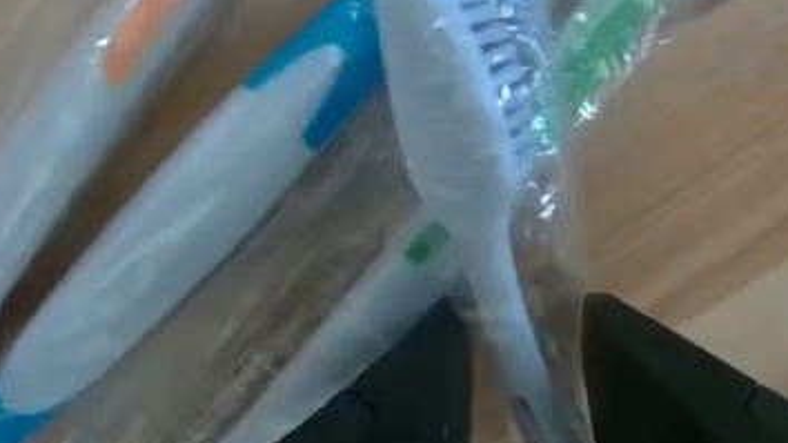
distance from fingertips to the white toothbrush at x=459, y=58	1.8 inches
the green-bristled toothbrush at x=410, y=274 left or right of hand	left
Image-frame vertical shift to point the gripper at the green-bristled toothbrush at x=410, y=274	up
